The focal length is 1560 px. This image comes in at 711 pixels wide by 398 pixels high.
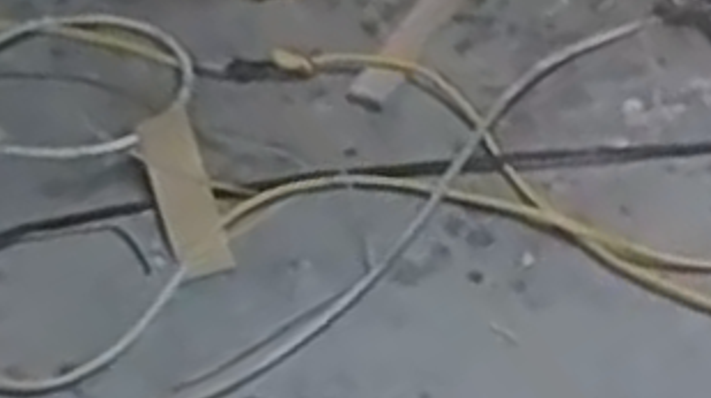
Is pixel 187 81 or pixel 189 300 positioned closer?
pixel 189 300

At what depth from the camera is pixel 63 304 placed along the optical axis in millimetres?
1246

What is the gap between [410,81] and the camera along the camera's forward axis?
4.543ft

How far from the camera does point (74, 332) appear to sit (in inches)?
48.35

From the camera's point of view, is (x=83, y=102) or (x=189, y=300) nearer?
(x=189, y=300)

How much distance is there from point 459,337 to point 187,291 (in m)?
0.220

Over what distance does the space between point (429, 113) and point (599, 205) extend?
6.76 inches

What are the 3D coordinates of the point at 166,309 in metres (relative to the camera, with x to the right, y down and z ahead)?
(-0.148, 0.087, 1.241)

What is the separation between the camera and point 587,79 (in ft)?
4.523

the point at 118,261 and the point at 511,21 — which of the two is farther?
the point at 511,21

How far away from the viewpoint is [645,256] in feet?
4.123

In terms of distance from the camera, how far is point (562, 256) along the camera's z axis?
1.258m

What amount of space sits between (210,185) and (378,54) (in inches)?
8.05

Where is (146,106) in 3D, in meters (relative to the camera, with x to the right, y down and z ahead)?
(-0.185, -0.081, 1.386)

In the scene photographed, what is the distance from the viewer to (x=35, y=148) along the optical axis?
131.6 cm

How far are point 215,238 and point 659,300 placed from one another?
362mm

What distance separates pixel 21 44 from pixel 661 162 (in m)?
0.588

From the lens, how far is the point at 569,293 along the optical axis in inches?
48.48

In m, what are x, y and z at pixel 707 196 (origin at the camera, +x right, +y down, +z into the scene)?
(0.295, -0.002, 1.294)

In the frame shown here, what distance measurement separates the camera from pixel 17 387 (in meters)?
1.199

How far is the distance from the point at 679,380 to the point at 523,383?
11.7cm
